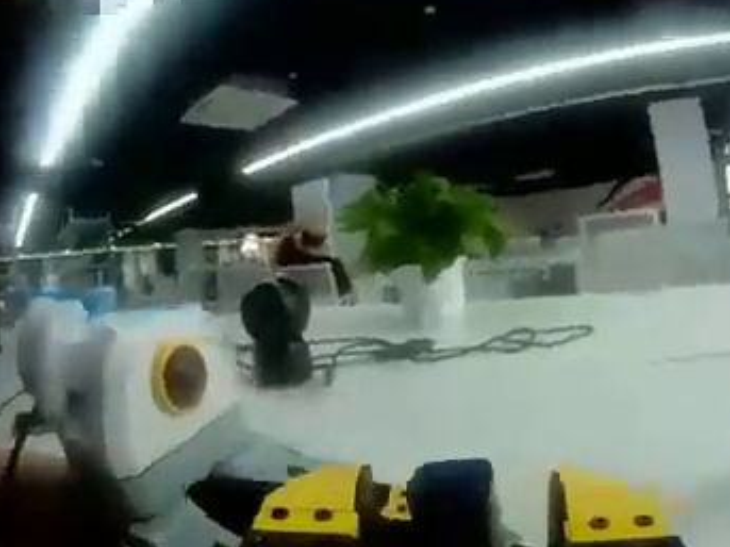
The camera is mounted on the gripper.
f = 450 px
the surface at [420, 428] camera range = 0.4 meters
nearer of the surface at [626, 462] and the surface at [637, 41] = The surface at [626, 462]
distant one of the surface at [648, 194], the surface at [150, 24] = The surface at [648, 194]
the surface at [260, 98] z distance from camera = 3.8 meters
the surface at [667, 128] camera distance = 3.8 meters
